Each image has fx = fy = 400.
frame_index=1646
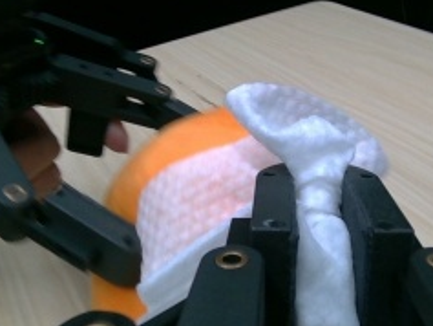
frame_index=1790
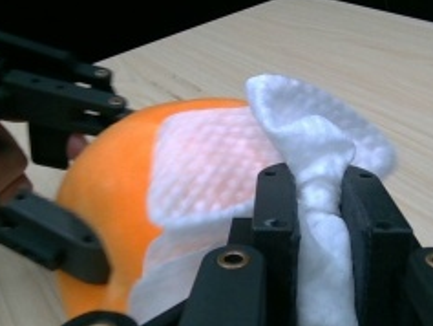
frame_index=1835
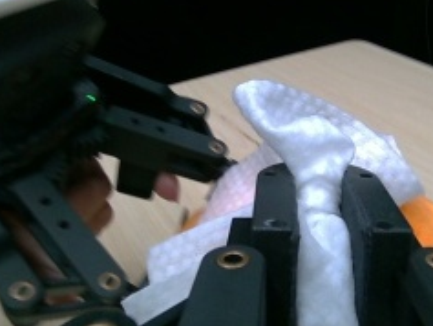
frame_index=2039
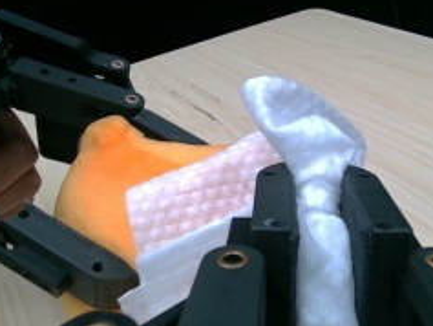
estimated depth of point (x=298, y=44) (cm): 53.7
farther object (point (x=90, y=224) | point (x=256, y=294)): point (x=90, y=224)
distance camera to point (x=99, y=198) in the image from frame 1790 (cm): 11.8
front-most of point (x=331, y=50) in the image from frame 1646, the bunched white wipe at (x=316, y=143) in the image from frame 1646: bunched white wipe at (x=316, y=143) in the image from frame 1646
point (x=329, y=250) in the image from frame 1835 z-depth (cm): 8.0
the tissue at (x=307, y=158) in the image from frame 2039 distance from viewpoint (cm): 10.1
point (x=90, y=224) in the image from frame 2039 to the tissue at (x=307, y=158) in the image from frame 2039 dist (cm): 6.2
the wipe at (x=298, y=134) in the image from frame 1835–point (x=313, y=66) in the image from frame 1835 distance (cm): 50.9
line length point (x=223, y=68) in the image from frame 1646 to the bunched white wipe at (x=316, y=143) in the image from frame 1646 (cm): 39.0
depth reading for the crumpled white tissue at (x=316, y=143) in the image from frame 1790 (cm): 10.1
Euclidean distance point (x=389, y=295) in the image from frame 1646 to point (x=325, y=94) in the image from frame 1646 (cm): 35.6
